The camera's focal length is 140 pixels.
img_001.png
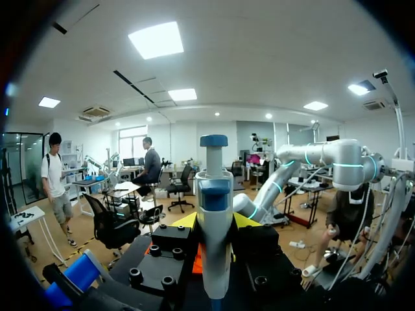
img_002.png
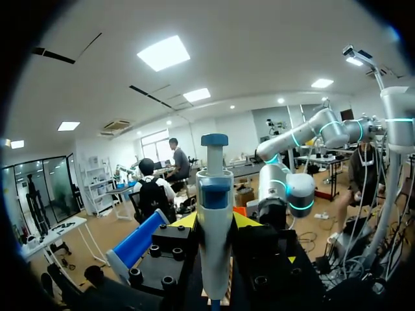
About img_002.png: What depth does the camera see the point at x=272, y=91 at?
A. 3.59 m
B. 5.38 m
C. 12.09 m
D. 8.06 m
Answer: A.
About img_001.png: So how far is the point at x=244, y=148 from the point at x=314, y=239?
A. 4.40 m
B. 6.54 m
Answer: A.
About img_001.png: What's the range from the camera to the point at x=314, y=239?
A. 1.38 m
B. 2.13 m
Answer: A.
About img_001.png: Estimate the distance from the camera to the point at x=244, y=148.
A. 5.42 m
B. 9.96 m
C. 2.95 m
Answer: A.
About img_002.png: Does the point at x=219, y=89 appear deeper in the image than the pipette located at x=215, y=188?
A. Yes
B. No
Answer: A.
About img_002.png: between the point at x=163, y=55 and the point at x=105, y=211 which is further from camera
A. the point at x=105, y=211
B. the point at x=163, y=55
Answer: A.
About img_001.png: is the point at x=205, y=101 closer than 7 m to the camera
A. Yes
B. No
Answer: A.
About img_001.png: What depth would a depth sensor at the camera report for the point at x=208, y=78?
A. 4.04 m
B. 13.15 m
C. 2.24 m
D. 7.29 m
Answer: C.
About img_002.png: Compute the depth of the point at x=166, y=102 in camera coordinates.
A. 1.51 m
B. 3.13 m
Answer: B.
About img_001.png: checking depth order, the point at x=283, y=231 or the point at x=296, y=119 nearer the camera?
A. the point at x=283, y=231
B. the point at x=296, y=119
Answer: A.
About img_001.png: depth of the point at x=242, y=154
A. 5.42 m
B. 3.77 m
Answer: A.
